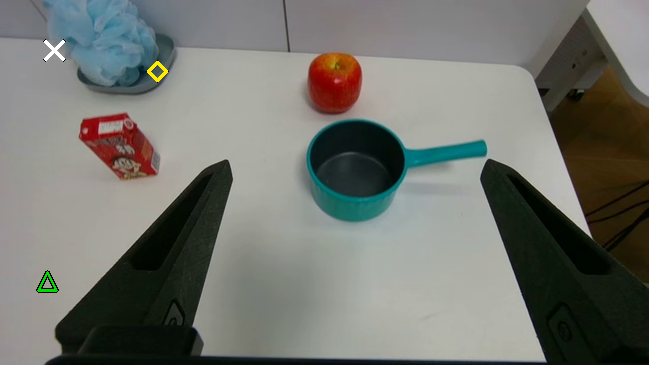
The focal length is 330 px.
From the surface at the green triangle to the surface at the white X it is 17.1 inches.
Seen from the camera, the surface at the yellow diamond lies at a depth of 20.2 inches.
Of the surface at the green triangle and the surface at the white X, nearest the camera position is the surface at the green triangle.
